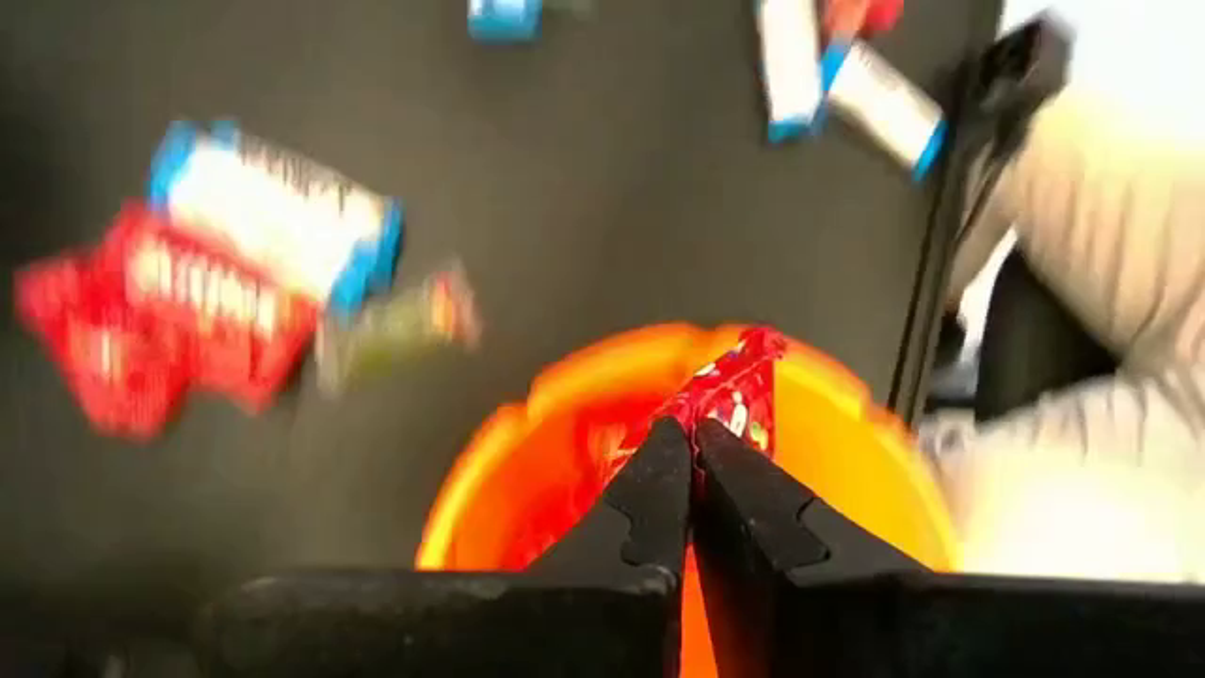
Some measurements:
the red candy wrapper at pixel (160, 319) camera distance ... 9.7 inches
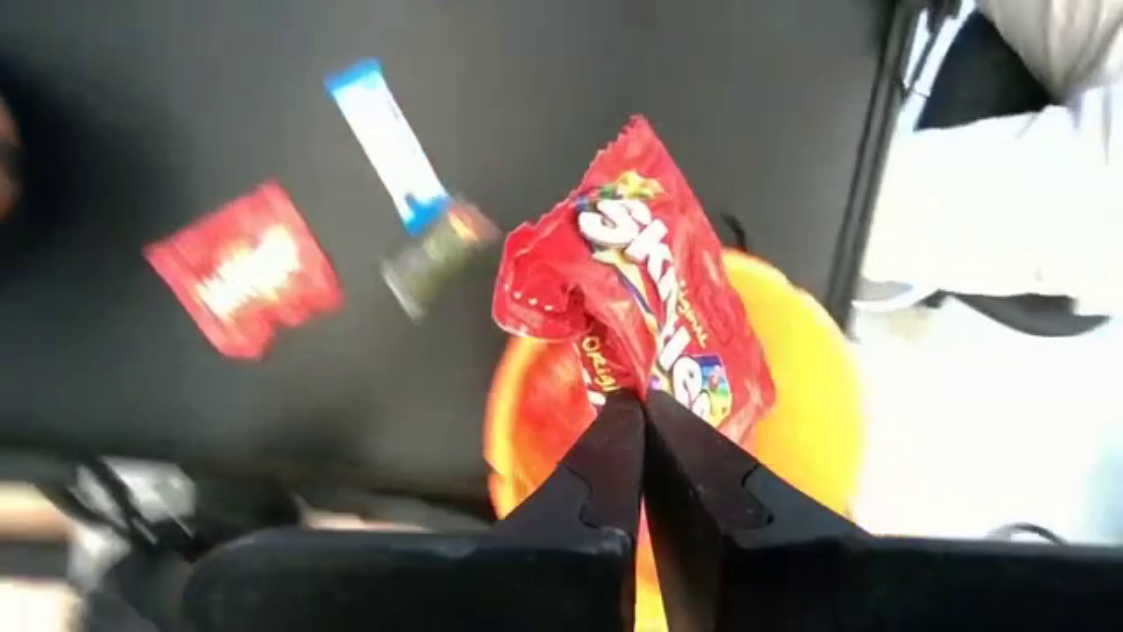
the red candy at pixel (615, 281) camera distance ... 4.3 inches
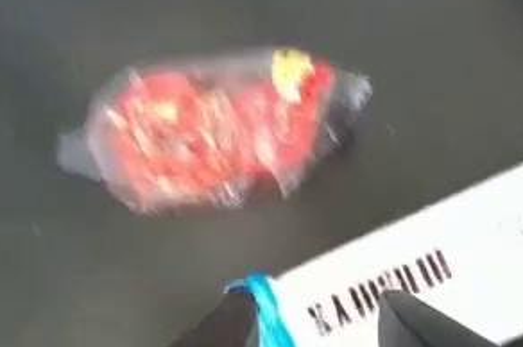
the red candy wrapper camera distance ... 4.9 inches
